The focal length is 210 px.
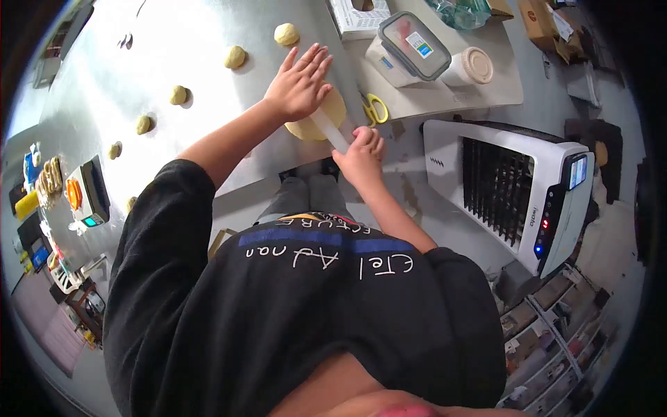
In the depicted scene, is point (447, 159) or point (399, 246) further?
point (447, 159)

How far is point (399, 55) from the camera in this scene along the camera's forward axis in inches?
9.94

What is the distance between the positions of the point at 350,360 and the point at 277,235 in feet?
0.409

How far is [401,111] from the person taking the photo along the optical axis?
1.388 ft

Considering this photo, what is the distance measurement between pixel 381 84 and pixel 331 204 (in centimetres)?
65.5

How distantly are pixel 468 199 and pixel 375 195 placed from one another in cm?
73.6

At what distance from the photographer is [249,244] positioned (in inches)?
6.96

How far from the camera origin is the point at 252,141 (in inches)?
11.65

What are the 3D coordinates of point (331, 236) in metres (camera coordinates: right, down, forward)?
(0.004, 0.023, 0.208)

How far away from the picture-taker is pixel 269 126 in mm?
305

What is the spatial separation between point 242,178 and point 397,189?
1070mm

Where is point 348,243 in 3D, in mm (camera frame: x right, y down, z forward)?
(22, 31, 212)

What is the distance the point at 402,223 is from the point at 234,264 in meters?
0.296

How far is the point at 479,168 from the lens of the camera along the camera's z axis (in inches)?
27.55

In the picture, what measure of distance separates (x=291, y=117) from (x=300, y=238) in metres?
0.220

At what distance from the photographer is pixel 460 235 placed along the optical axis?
159.1 cm

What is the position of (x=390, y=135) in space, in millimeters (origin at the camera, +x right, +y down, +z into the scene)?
(385, -464, 1179)

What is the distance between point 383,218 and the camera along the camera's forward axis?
36.4cm

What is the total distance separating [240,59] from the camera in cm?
30.1
